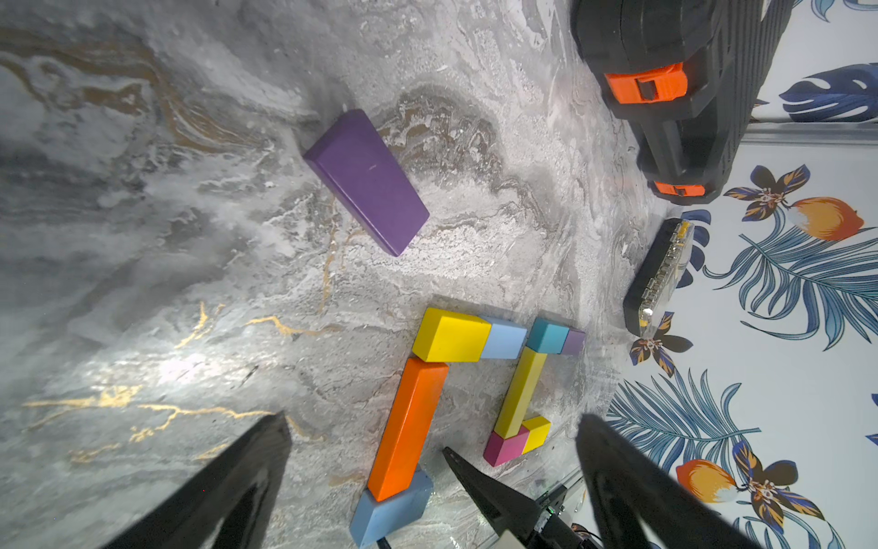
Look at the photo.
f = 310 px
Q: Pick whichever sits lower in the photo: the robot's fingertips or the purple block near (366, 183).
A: The robot's fingertips
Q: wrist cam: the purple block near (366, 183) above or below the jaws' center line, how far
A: Up: 0.056 m
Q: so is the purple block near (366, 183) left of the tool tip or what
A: Yes
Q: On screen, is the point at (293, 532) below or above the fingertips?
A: Below
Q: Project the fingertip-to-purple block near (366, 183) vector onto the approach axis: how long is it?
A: ~0.071 m
